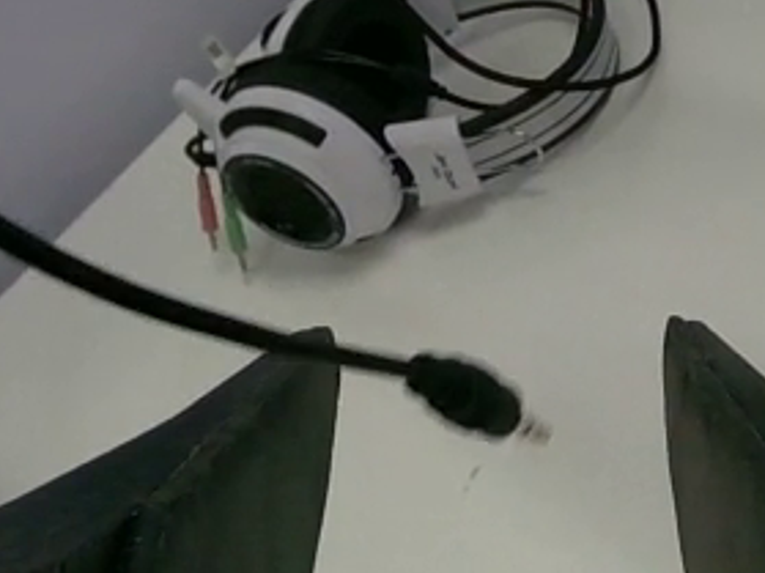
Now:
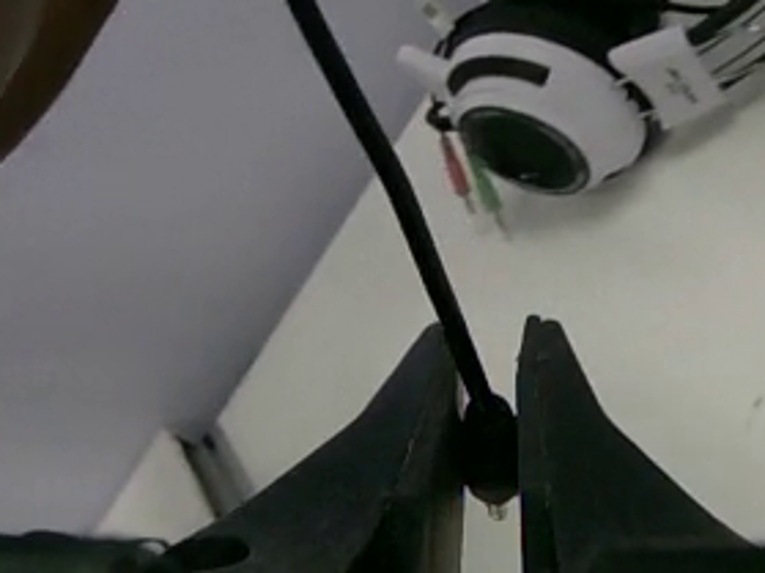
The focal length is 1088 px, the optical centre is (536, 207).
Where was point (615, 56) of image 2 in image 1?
[390, 132]
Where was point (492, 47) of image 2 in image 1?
[272, 100]
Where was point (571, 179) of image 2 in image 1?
[326, 236]
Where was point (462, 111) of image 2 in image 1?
[231, 153]
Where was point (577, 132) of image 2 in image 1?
[339, 194]
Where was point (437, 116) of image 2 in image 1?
[199, 149]
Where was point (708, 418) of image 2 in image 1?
[428, 480]
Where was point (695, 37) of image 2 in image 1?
[466, 130]
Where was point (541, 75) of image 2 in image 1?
[317, 136]
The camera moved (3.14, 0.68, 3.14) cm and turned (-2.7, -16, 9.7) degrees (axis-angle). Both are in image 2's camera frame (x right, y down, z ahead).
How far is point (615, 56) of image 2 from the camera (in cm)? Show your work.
In image 1: (390, 132)
Lens distortion: small
Corrected for the turn = (390, 132) rotated by (2.7, 16, -9.7) degrees = (679, 80)
Disparity in x = 679 − 615 = 64 px
Pixels from centre = 679 − 536 = 143 px
Depth = (focal length × move right − pixels from centre × move ahead) / disparity = (1088 × 3.14 − 143 × 3.14) / 64 = (3416.32 − 449.02) / 64 = 2967.3 / 64 = 46.4 cm
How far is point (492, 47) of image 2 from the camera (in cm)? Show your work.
In image 1: (272, 100)
Lens distortion: small
Corrected for the turn = (272, 100) rotated by (2.7, 16, -9.7) degrees = (561, 71)
Disparity in x = 561 − 492 = 69 px
Pixels from centre = 561 − 536 = 25 px
Depth = (focal length × move right − pixels from centre × move ahead) / disparity = (1088 × 3.14 − 25 × 3.14) / 69 = (3416.32 − 78.5) / 69 = 3337.82 / 69 = 48.4 cm
